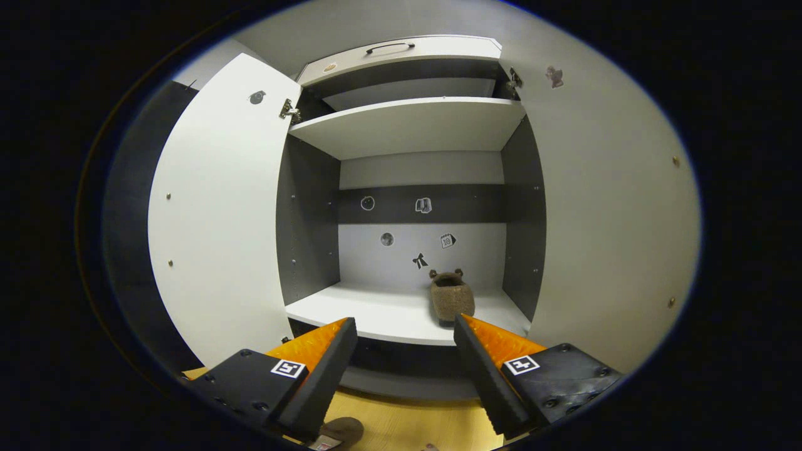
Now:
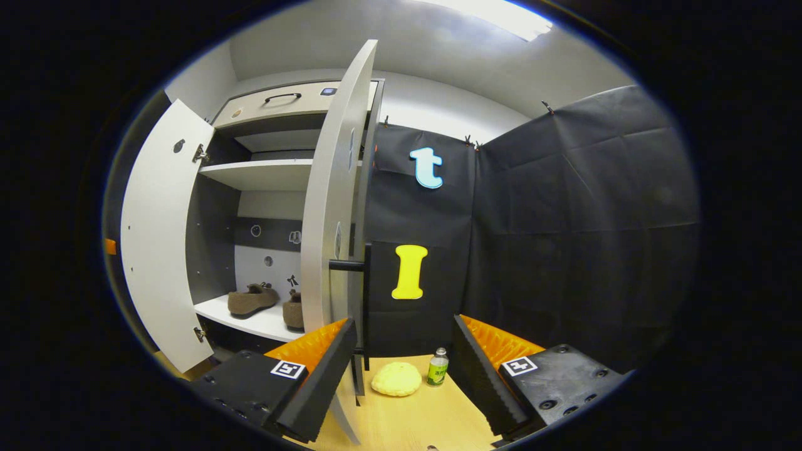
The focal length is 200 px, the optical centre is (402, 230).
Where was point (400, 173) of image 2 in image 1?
hidden
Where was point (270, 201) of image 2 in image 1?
[382, 167]
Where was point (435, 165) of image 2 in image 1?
hidden
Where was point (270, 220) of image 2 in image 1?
[385, 188]
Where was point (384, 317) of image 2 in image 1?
hidden
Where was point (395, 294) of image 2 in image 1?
hidden
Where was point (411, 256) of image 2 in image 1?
hidden
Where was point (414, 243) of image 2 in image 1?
hidden
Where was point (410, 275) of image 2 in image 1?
hidden
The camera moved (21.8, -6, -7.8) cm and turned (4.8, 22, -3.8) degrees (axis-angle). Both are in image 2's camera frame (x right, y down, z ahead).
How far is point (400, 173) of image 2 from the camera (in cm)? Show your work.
In image 1: hidden, so can't triangulate
Estimated depth ~ 103.5 cm
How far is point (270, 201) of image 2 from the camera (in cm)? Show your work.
In image 1: (382, 167)
Lens distortion: too large to triangulate
Estimated depth ~ 61.2 cm
